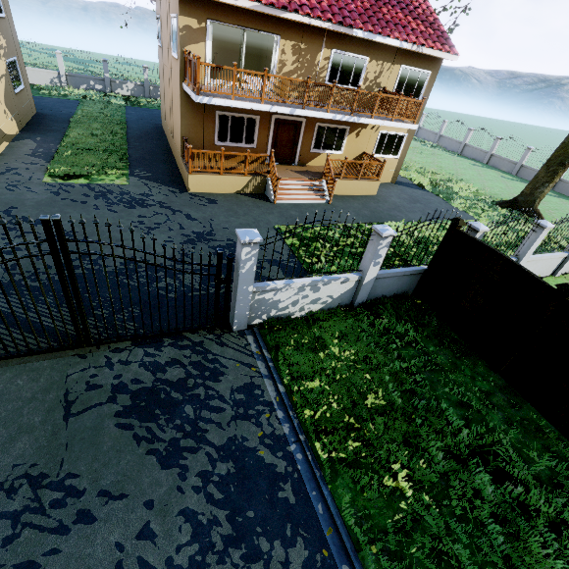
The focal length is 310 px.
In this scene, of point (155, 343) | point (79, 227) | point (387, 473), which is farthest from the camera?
point (79, 227)

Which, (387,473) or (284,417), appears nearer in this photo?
(387,473)

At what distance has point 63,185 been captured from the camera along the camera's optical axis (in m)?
11.8

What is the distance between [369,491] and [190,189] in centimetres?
1221

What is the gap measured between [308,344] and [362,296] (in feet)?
7.21

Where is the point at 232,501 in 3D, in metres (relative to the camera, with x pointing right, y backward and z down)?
(-0.77, -4.69, 3.22)

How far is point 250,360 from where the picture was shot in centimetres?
683

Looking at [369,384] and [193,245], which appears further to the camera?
[193,245]

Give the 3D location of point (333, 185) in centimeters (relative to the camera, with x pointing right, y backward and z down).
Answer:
(225, -1461, -460)

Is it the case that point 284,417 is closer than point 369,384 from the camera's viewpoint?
Yes

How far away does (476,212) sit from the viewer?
1758 centimetres

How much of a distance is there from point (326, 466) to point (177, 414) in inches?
107

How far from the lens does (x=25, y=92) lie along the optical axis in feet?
55.8

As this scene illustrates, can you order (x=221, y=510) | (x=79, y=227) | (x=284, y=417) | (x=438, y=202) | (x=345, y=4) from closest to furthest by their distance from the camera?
(x=221, y=510) → (x=284, y=417) → (x=79, y=227) → (x=345, y=4) → (x=438, y=202)

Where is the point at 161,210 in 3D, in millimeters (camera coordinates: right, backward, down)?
(-4587, -11577, -2758)

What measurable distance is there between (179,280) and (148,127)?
16759 mm

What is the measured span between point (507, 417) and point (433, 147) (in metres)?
32.3

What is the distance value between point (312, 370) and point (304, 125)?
13.0 meters

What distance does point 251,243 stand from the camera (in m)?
6.10

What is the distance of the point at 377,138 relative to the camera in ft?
57.2

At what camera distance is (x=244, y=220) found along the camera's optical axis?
12.1m

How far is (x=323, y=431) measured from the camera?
5893mm

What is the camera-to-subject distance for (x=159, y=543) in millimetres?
4171
